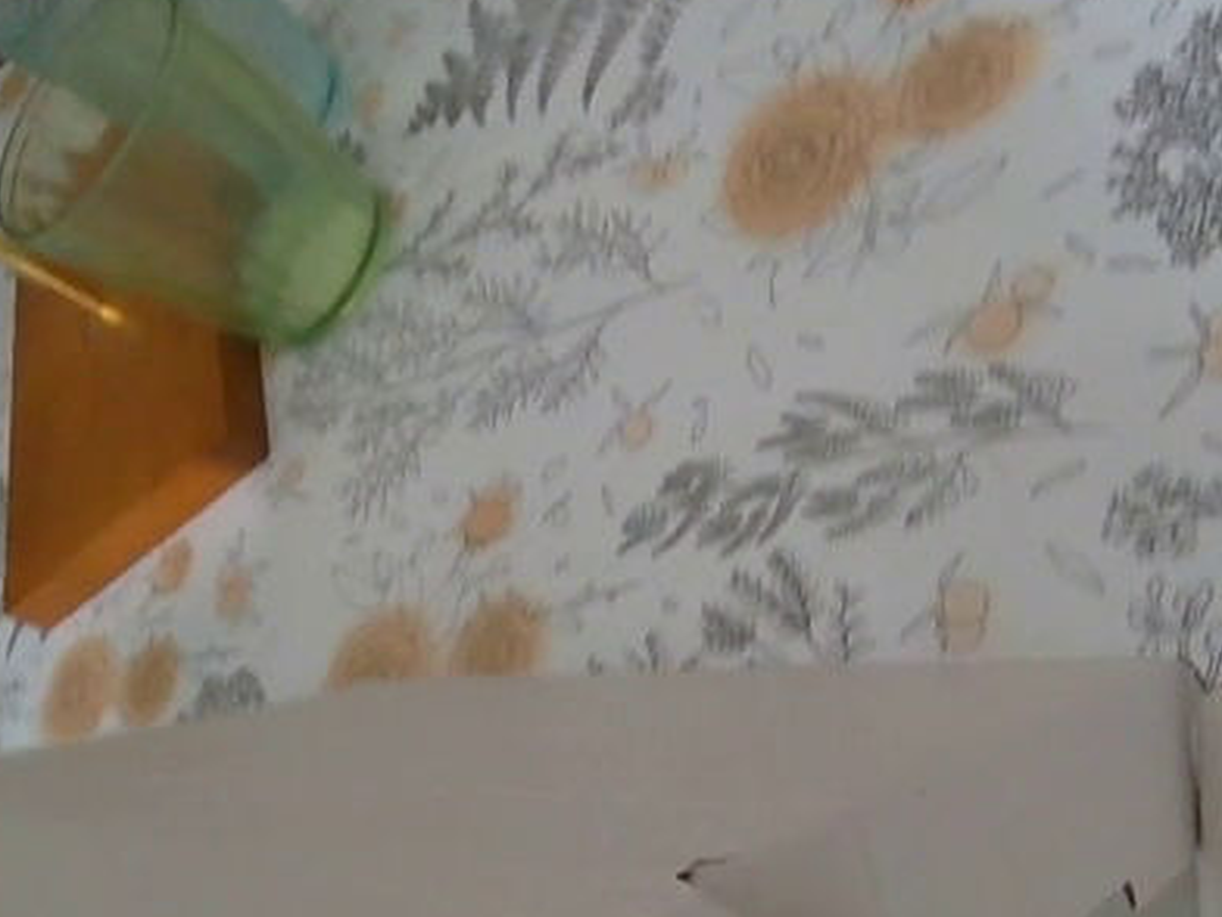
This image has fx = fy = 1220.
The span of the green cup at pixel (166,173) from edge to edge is 7.5cm.
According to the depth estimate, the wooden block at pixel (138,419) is 40.9cm from the camera.
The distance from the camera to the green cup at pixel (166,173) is 32.1cm.
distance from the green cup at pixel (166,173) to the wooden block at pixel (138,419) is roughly 11.2cm
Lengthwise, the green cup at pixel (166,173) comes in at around 10.7cm.
